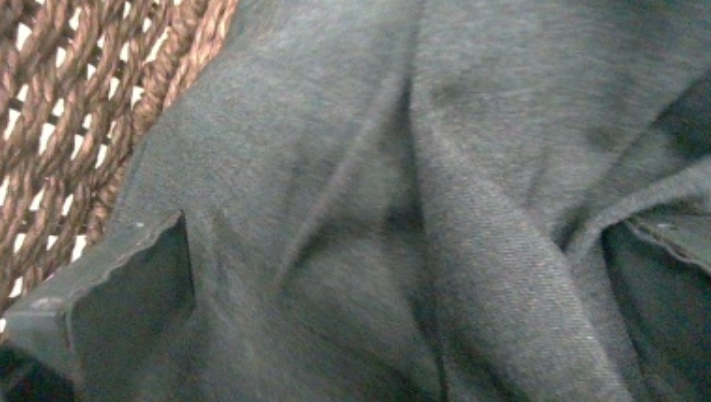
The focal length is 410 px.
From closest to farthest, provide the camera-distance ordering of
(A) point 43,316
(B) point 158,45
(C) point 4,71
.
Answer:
(A) point 43,316, (C) point 4,71, (B) point 158,45

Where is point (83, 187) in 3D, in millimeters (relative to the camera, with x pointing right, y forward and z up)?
(-89, 132, 4)

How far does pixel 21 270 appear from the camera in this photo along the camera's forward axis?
117 mm

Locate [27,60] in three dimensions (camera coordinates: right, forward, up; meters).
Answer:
(-0.084, 0.103, 0.036)

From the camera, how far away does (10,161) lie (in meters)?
0.11

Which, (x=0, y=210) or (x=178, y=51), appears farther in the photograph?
(x=178, y=51)

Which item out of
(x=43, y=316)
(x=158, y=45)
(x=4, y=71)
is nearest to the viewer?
(x=43, y=316)

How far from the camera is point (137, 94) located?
14.8 cm

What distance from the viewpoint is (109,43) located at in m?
0.13

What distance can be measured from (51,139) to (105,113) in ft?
0.07

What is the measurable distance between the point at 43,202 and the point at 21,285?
0.02 meters

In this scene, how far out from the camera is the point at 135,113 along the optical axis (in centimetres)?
15.0

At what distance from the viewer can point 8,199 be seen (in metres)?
0.11

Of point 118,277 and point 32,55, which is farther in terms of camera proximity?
point 32,55

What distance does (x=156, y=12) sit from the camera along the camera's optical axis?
5.75 inches

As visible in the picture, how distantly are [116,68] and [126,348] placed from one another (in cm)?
10.4

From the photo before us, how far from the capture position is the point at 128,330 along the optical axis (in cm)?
6.8

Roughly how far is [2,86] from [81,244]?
5.1cm

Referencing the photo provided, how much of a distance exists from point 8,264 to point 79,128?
44 mm

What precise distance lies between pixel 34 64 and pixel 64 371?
0.09 meters

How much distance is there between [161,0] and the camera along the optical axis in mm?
147

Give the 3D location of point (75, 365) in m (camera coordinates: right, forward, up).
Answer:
(-0.039, 0.056, -0.023)
